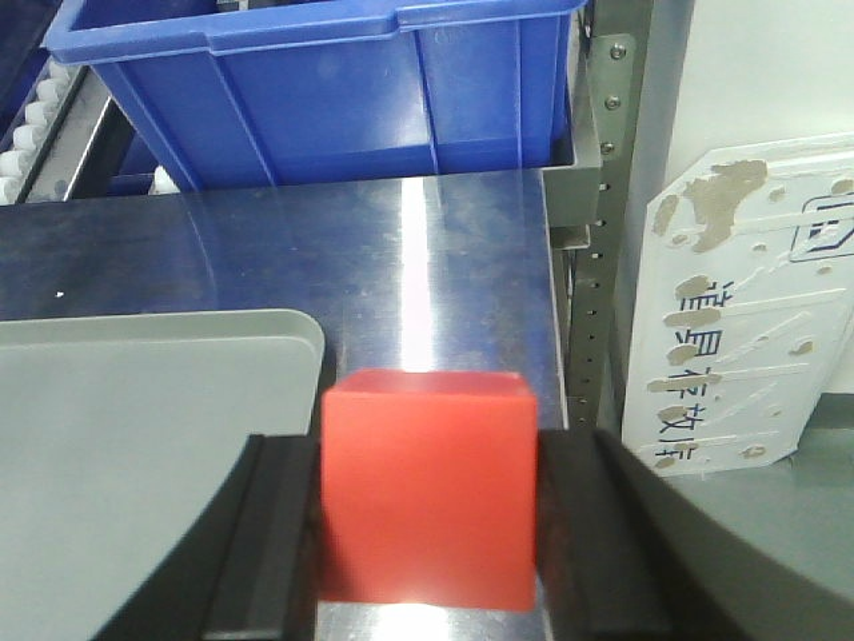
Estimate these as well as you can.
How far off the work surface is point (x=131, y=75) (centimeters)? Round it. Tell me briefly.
Relative to the work surface, the height of point (x=131, y=75) is 11 cm.

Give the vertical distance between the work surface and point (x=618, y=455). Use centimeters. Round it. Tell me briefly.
Measured up from the work surface, point (x=618, y=455) is at 21 cm.

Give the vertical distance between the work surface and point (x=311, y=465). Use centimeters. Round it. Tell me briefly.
Relative to the work surface, the height of point (x=311, y=465) is 22 cm.

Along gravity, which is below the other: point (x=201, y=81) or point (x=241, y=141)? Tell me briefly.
The one that's lower is point (x=241, y=141).

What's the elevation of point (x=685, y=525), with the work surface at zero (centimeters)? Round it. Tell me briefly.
Relative to the work surface, the height of point (x=685, y=525) is 22 cm.

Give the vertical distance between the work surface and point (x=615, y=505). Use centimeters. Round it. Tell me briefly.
Relative to the work surface, the height of point (x=615, y=505) is 21 cm.

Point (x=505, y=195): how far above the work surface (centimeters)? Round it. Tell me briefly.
Relative to the work surface, the height of point (x=505, y=195) is 0 cm.

